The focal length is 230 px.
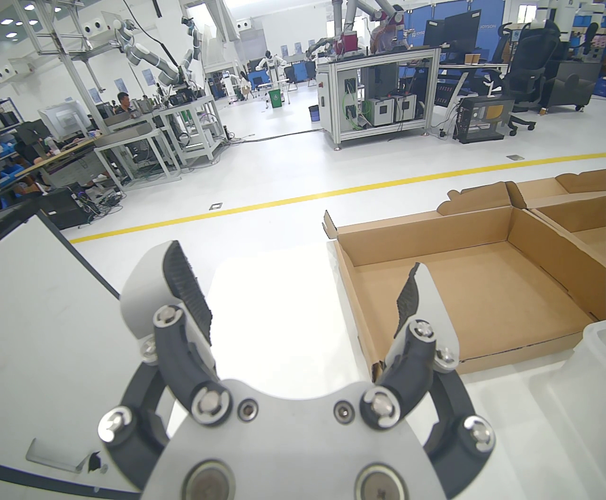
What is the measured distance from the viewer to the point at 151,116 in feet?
9.975

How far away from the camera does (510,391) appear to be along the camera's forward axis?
0.228 metres

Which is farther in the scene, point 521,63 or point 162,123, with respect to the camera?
point 162,123

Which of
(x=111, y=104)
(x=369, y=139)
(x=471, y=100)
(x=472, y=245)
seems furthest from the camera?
(x=111, y=104)

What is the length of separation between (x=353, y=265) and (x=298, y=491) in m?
0.380

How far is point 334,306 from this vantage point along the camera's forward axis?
36.3 centimetres

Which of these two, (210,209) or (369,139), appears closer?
(210,209)

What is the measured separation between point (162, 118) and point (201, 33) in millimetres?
1540

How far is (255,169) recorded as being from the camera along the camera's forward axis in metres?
2.861

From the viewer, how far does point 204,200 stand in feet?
8.058

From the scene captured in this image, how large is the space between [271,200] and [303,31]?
16.136 ft

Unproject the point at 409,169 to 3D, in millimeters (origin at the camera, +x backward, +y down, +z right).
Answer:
(-2156, -807, 1104)

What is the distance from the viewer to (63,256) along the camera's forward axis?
1.393ft

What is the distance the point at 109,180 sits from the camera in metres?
3.462

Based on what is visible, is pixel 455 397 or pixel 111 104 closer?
pixel 455 397

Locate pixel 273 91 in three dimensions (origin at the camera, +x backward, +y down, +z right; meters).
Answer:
(-5.482, -4.018, -0.550)

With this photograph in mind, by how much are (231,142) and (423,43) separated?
313.5 centimetres

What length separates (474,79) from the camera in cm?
262.0

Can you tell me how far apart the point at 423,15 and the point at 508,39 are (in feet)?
4.670

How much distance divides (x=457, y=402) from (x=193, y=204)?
2.692m

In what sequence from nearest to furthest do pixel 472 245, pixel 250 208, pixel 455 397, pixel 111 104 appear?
pixel 455 397, pixel 472 245, pixel 250 208, pixel 111 104

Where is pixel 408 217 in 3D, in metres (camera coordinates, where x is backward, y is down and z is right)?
(-0.607, -0.098, 0.305)

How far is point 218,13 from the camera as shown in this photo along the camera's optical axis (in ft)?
11.778
